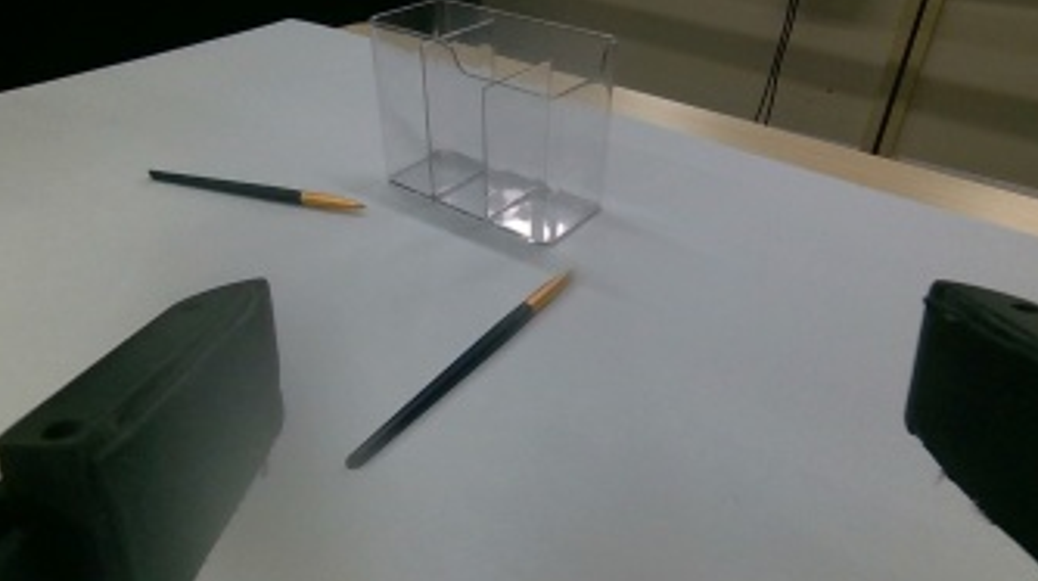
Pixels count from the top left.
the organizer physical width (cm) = 13.1
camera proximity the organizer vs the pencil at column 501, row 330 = pencil
